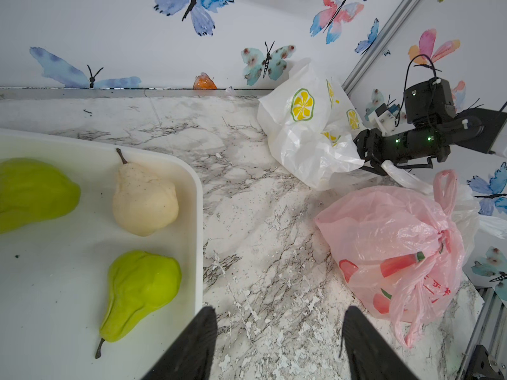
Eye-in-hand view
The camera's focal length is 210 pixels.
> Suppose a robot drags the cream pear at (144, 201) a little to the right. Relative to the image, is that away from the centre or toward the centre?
Toward the centre.
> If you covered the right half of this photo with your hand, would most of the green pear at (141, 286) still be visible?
Yes.
